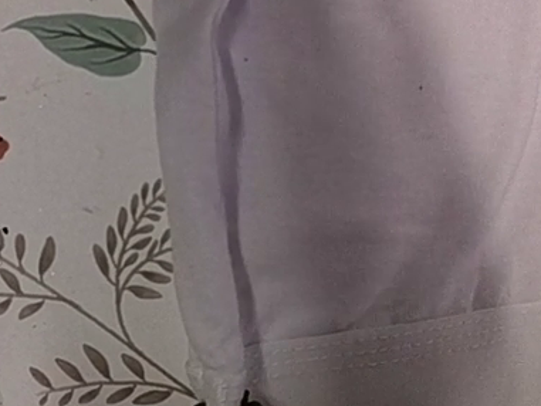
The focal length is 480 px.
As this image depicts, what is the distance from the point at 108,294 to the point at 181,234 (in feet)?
0.067

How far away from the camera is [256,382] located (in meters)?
0.102

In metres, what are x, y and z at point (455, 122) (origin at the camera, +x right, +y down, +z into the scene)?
(0.045, -0.019, 0.110)

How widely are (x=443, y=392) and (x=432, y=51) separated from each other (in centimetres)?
8.3

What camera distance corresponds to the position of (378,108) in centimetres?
10.8

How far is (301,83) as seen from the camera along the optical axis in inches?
4.21

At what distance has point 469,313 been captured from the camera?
11.1 centimetres

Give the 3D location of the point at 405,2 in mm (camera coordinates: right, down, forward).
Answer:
(34, -49, 110)

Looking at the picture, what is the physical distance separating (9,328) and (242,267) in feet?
0.175

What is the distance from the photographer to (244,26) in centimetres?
10.5

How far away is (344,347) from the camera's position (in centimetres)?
10.6

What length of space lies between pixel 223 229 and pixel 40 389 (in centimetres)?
5.5

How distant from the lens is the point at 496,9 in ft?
0.373

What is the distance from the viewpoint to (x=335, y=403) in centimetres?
10.5

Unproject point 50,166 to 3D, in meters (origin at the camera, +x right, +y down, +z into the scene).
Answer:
(-0.048, -0.008, 0.097)

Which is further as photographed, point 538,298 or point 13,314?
point 538,298

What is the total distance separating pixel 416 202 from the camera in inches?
4.27

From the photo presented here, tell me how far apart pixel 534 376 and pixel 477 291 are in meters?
0.035
